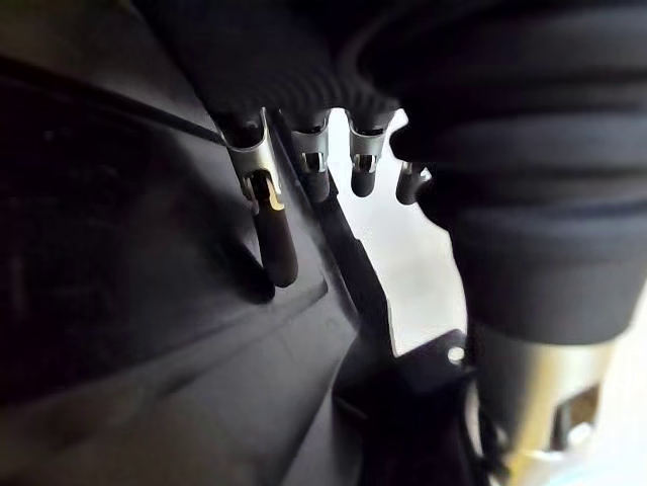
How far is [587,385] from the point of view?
0.073 meters

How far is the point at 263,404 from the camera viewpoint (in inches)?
4.19

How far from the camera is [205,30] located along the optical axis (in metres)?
0.064

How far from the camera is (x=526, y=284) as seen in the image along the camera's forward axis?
0.208 feet

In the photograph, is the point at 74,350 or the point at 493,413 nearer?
the point at 74,350

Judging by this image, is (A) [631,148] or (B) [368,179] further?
(B) [368,179]

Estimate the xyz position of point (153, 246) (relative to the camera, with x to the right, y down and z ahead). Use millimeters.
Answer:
(-53, -4, 94)

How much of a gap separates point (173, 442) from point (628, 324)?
0.102 metres

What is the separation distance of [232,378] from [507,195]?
0.290ft

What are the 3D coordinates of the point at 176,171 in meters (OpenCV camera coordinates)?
(-0.059, -0.035, 0.122)

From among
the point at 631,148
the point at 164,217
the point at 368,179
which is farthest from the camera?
the point at 368,179

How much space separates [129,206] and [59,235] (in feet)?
0.096

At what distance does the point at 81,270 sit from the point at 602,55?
0.100 m

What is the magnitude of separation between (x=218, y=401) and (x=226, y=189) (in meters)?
0.097

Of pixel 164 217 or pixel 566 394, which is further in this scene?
pixel 164 217

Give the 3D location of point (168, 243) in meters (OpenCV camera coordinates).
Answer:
(-0.051, -0.006, 0.100)

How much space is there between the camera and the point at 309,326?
16.9 centimetres

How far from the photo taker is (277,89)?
0.268 ft

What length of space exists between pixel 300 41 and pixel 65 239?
6.6 cm

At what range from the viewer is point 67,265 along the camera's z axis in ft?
0.220

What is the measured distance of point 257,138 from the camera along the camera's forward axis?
109 mm

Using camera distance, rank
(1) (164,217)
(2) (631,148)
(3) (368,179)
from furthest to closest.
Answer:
(3) (368,179)
(1) (164,217)
(2) (631,148)

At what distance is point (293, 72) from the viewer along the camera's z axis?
7.4 centimetres
